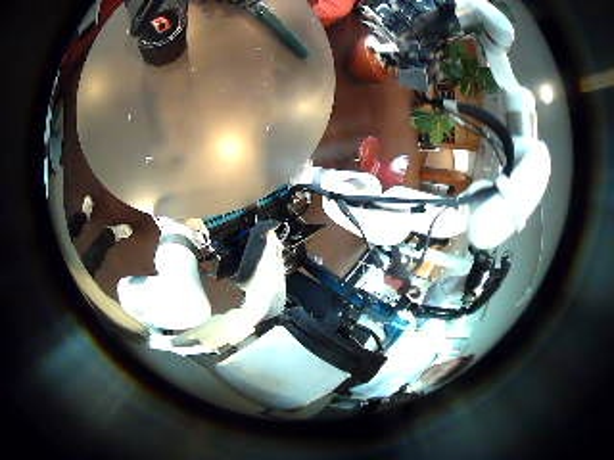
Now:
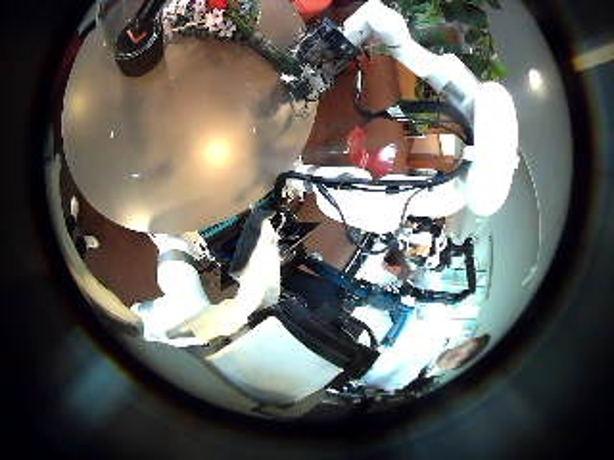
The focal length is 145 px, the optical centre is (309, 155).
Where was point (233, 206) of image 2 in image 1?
[239, 197]
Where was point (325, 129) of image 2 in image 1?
[338, 135]
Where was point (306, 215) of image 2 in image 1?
[310, 217]
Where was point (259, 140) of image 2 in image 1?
[273, 140]
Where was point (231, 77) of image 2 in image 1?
[250, 75]
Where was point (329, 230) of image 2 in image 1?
[331, 233]
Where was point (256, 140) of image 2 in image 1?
[269, 140]
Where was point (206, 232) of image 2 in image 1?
[209, 222]
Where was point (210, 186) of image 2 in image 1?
[220, 177]
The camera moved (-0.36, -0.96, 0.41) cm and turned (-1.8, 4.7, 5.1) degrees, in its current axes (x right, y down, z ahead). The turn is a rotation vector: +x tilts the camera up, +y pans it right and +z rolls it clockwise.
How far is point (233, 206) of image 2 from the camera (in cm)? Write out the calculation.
In image 1: (239, 197)
Lens distortion: too large to triangulate
Estimated depth ≈ 34.4 cm
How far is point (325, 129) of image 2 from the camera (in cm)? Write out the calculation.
In image 1: (338, 135)
Lens distortion: small
Without the rotation = (338, 135) rotated by (1.8, -4.7, -5.1) degrees = (324, 129)
Parallax in x = 324 - 325 = -1 px, too small to triangulate
Estimated depth ≈ 177.9 cm
